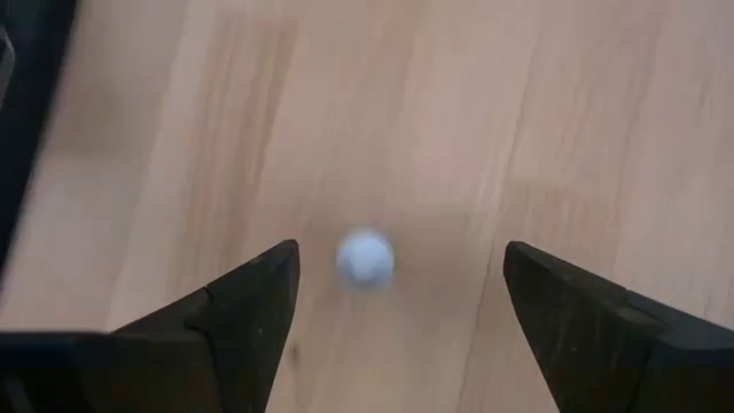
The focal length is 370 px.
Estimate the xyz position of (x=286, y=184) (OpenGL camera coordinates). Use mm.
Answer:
(-31, 8, -145)

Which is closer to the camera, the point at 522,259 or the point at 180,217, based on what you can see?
the point at 522,259

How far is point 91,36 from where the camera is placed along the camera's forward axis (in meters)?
0.15

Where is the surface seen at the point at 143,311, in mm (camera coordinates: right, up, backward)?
(-86, -41, -143)

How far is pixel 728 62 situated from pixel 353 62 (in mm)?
147

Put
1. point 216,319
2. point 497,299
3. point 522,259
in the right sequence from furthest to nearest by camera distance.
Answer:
point 497,299 > point 522,259 > point 216,319

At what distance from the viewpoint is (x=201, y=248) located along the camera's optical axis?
0.14 metres

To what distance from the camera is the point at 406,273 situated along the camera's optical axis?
14.2 cm

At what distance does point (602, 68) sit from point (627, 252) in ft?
0.24

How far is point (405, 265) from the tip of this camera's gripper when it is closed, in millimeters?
33

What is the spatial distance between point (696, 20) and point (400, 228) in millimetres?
143

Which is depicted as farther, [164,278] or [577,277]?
[164,278]

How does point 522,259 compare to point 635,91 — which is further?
point 635,91

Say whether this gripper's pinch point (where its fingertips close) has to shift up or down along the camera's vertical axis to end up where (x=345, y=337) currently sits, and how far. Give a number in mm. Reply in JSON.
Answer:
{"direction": "down", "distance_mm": 32}

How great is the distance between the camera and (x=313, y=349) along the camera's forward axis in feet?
0.46

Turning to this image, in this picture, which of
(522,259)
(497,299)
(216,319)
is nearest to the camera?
(216,319)

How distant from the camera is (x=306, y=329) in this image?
14.1cm

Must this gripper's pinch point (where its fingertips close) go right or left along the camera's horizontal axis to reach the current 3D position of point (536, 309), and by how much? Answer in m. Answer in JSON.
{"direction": "right", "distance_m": 0.031}

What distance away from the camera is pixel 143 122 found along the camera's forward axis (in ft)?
0.48

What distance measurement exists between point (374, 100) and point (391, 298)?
0.254 ft

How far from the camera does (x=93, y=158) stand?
0.483 ft

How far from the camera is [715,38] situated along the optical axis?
144 millimetres

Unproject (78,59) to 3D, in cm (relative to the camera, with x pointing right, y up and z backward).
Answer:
(-11.8, 6.0, -15.0)

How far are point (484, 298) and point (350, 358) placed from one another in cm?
5.6

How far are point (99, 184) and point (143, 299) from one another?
0.163ft

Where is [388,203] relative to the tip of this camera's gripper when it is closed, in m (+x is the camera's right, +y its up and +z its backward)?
(-0.002, 0.019, -0.034)

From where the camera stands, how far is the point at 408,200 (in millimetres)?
143
